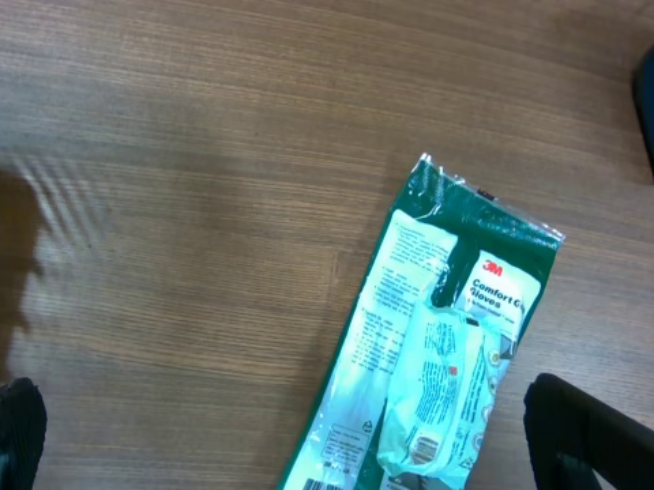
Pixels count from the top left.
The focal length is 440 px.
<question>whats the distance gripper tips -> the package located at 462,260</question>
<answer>The gap is 26.2 cm.</answer>
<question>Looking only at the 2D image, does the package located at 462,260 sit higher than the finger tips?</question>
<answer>Yes.</answer>
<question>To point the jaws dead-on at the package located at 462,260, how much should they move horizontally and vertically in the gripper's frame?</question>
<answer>It's 12.3 cm right and 8.0 cm down in the gripper's frame.</answer>
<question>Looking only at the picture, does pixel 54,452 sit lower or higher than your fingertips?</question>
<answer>In the picture, pixel 54,452 appears lower than the fingertips.</answer>
